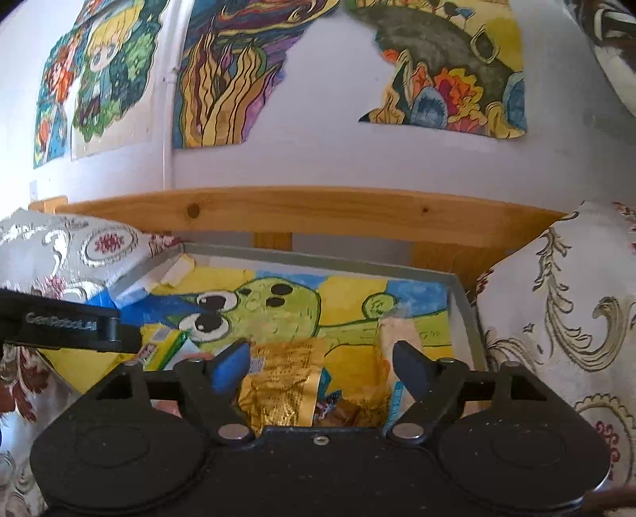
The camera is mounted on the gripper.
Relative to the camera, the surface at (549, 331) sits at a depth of 171 mm.
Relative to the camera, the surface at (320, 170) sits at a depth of 377 mm.
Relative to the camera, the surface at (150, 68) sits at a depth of 355 mm.
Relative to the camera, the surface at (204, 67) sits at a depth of 349 mm.
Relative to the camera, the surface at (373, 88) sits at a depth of 331 mm.
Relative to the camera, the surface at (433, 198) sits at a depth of 299 mm.
